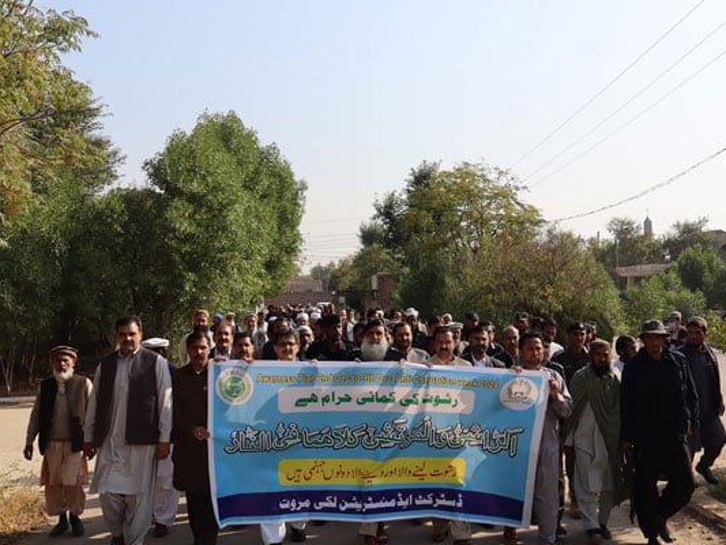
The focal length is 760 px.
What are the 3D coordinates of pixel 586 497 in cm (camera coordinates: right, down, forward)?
(180, 181, 609)

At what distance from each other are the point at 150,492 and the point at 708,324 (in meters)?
6.52

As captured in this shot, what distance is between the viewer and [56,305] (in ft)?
58.3

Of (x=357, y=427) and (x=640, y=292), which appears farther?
(x=640, y=292)

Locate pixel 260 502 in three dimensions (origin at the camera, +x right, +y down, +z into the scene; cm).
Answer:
(-76, 170, 565)

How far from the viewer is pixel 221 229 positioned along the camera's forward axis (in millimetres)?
18101

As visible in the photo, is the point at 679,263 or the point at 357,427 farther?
the point at 679,263

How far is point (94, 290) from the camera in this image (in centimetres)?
1845

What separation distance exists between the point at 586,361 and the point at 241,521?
352cm

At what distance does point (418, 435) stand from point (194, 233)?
42.6ft

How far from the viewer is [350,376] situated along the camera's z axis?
594cm

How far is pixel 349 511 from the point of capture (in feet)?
18.7

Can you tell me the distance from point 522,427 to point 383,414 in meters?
1.10

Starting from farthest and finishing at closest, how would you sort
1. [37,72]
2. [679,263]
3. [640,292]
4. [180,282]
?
[679,263], [640,292], [180,282], [37,72]

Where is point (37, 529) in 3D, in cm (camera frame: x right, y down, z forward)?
(-288, 227, 676)

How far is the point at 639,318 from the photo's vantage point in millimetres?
30178

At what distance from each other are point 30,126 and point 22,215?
256 inches

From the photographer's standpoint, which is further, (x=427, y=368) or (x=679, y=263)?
(x=679, y=263)

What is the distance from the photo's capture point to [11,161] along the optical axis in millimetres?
12063

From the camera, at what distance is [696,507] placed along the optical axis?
22.3ft

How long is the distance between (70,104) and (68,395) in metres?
7.95

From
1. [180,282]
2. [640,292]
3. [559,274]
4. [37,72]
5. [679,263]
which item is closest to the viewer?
[37,72]

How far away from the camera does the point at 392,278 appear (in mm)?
48851
